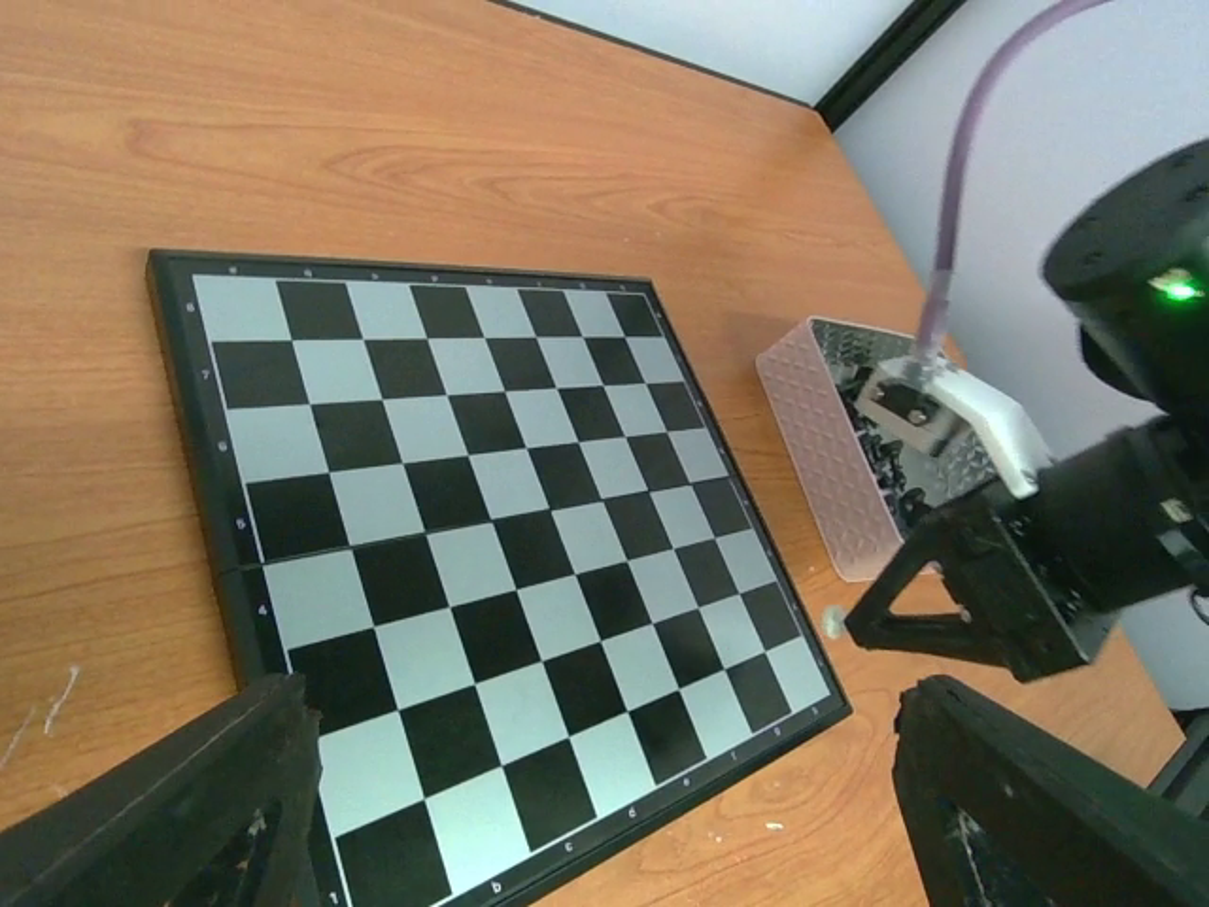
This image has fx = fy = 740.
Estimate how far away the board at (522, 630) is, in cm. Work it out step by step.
True size ~ 27.9 cm
Edges: (395, 265), (602, 858)
Apparent size = sqrt((602 - 395)**2 + (858 - 265)**2) = 628 px
Distance from the camera = focal length * true size / apparent size = 740 * 27.9 / 628 = 32.9 cm
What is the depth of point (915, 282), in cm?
75.1
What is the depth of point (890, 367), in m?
0.296
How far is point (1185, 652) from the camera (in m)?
0.660
